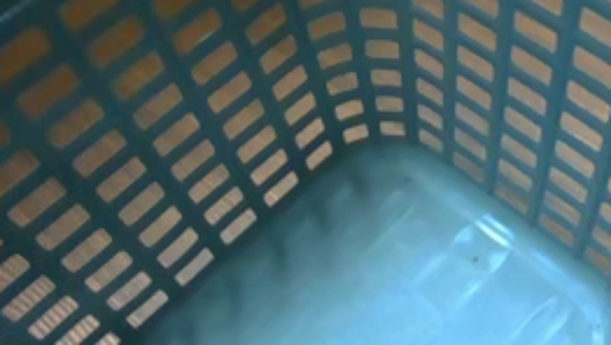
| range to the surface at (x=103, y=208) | 16.2in |
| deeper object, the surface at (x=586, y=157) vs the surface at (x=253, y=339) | The surface at (x=253, y=339) |
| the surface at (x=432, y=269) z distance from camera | 18.6in |
